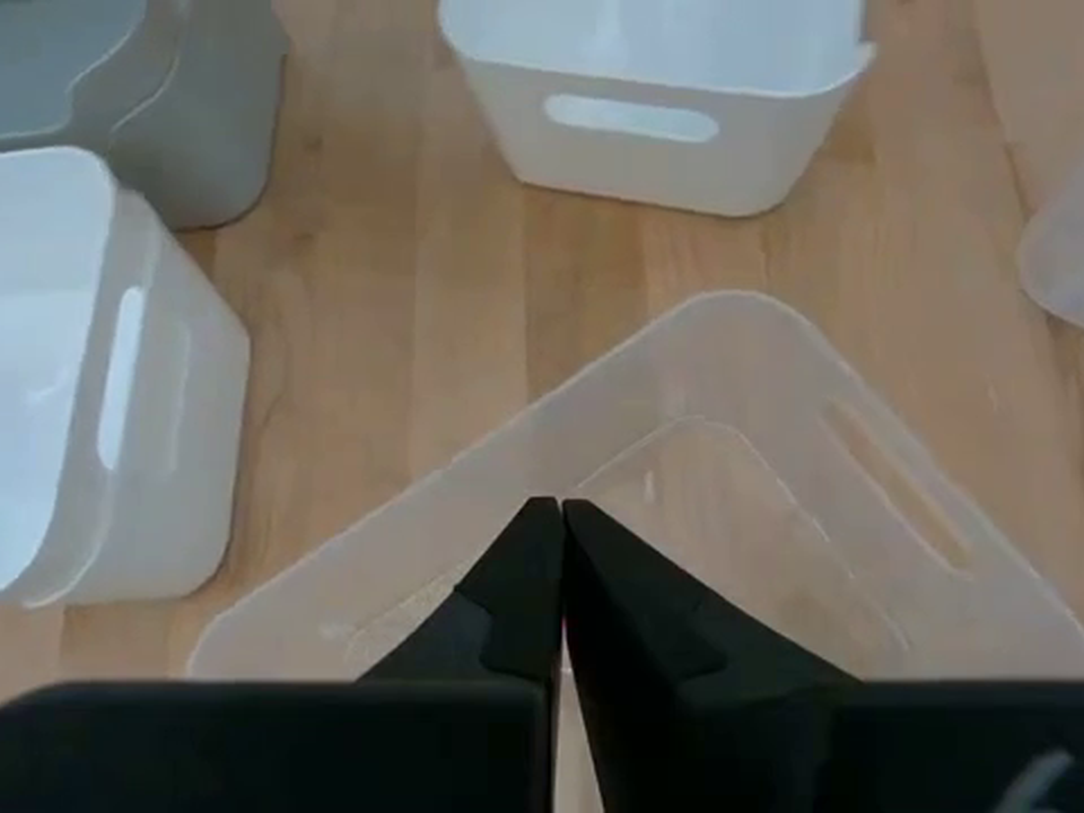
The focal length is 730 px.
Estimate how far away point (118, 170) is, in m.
0.273
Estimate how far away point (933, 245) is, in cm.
27.6
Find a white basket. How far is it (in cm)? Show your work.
Pixel: (660, 102)
Edges: (484, 108), (836, 108)
Apparent span = 836 - 484 = 352 px
Real span ≈ 11.7 cm
Distance from the camera = focal length × real span / apparent span = 730 × 11.7 / 352 = 24.3 cm
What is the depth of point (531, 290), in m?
0.300
